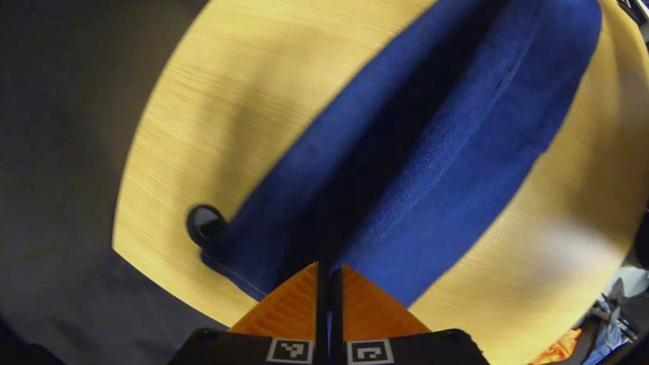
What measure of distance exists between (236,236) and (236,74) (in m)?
0.189

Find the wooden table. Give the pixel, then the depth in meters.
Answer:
(265, 51), 0.227 meters

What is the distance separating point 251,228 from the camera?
9.91 inches

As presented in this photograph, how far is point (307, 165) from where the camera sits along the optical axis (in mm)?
235

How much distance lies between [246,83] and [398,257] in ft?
0.793

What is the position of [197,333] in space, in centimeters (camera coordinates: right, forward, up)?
(-4.5, 6.9, -6.2)

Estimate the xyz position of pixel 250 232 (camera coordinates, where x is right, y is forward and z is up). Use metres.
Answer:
(-0.074, 0.252, -0.058)

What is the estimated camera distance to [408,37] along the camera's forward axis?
0.674 ft

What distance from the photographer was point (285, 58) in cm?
22.5

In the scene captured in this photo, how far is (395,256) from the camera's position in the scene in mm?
229

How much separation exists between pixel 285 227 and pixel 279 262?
4.3 cm

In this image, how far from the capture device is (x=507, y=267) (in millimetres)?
220

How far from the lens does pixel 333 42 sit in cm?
21.9

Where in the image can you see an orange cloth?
(553, 350)

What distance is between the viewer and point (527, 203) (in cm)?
21.1

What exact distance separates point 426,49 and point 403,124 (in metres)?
0.091
